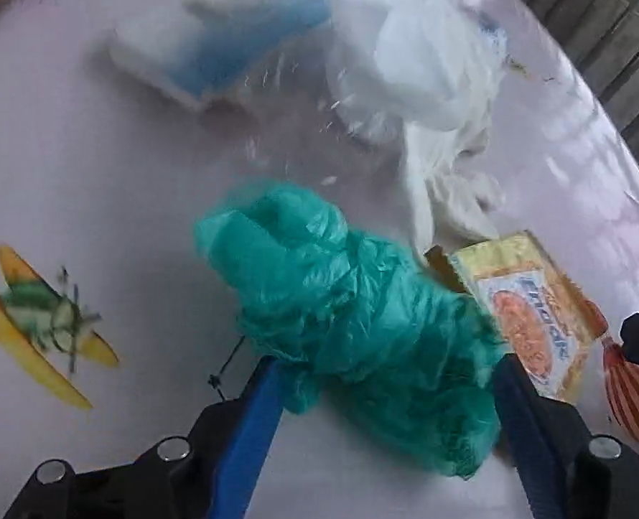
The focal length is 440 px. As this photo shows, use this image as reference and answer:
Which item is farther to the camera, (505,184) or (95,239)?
(505,184)

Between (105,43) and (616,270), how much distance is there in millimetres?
355

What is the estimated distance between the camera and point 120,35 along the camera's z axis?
179 mm

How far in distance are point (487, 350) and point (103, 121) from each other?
18.7 cm

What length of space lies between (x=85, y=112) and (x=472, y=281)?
0.629 ft

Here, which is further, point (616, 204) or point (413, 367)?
point (616, 204)

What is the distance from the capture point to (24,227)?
14.2cm

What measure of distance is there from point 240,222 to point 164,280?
2.09 inches

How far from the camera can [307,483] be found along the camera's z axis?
0.432 ft

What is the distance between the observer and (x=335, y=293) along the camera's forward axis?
116 mm

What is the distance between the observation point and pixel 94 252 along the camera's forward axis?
149 mm

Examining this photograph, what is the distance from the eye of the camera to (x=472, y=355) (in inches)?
4.86

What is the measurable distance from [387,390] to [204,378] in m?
0.060

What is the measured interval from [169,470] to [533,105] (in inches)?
15.11

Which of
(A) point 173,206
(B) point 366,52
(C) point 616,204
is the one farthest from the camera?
(C) point 616,204

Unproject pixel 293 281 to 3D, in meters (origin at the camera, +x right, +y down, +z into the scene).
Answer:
(-0.007, 0.005, 0.112)

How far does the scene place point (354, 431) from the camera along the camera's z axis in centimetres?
14.7

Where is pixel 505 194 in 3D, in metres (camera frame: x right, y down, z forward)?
(0.113, -0.040, 0.251)

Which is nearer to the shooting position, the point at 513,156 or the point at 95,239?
the point at 95,239

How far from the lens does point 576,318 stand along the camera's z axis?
20.7 cm

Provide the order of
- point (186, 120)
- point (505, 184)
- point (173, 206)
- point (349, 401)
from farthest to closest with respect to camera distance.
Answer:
point (505, 184) → point (186, 120) → point (173, 206) → point (349, 401)

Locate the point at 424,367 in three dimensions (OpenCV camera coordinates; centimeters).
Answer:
(3.1, 3.2, 12.5)

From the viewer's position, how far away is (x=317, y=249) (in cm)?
11.7
